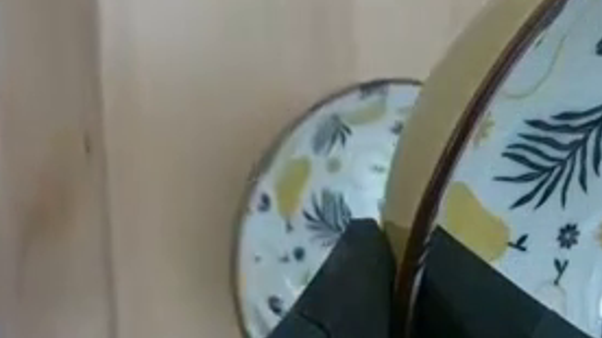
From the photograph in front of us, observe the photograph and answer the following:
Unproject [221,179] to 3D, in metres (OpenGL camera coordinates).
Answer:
(-0.031, -0.004, -0.278)

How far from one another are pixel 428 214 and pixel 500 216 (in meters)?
0.051

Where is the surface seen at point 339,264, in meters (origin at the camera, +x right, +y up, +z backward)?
(0.005, -0.012, -0.090)

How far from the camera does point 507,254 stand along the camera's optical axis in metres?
0.141

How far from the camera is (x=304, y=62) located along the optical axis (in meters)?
0.291

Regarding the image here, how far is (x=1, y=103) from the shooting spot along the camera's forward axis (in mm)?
369

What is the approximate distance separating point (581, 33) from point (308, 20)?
0.567 feet

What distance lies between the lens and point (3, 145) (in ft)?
1.216

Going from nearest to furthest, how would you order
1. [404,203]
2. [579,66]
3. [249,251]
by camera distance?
1. [404,203]
2. [579,66]
3. [249,251]

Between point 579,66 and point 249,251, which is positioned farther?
point 249,251

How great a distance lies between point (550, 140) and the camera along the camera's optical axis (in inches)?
5.44

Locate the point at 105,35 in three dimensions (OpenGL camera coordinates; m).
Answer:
(-0.070, 0.048, -0.256)

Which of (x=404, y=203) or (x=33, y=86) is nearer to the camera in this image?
(x=404, y=203)

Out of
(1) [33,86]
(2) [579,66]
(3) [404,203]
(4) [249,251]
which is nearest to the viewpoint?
(3) [404,203]

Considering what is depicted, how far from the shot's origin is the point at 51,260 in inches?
15.24

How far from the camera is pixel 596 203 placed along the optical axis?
0.490 ft

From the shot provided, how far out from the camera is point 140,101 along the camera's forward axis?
0.263 meters

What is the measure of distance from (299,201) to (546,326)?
196 millimetres

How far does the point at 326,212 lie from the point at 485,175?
0.140 meters

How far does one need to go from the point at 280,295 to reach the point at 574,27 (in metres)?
0.167

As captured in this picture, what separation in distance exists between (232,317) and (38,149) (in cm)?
16.1

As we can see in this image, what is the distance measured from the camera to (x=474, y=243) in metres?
0.136
